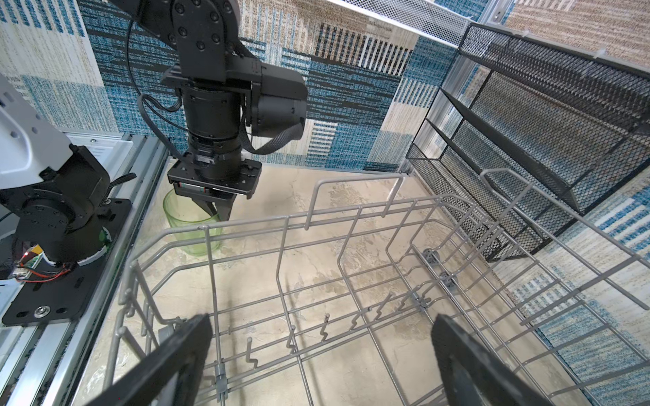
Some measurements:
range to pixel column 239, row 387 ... 27 cm.
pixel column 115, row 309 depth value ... 30 cm.
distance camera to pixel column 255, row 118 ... 24 cm.
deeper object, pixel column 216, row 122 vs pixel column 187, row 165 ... Pixel column 187, row 165.
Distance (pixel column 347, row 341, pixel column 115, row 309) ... 32 cm.
